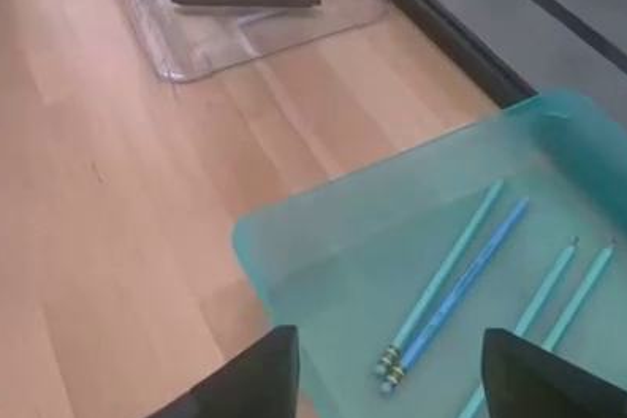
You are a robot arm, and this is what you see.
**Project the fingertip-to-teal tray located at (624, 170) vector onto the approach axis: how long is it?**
24.5 cm

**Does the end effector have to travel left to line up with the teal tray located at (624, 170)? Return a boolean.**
false

